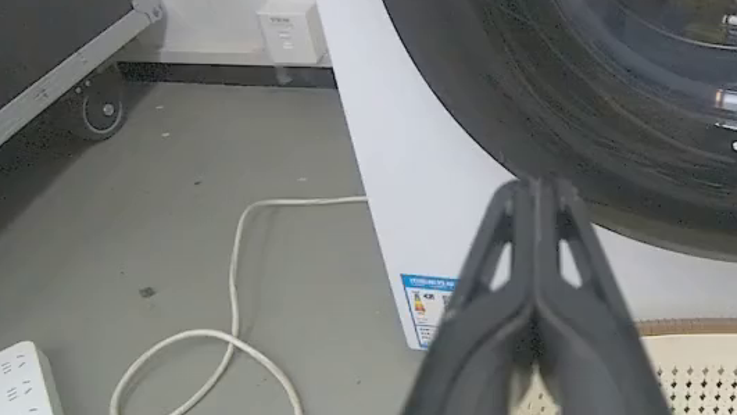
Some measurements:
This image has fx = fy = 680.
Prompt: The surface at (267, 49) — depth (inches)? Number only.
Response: 48.6

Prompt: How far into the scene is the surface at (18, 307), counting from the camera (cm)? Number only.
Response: 97.1

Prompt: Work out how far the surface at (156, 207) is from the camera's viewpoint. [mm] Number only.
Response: 1073

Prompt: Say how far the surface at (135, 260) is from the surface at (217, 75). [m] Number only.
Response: 0.460

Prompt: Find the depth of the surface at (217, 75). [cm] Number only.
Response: 133.1

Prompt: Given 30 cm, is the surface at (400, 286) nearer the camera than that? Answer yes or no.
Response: no

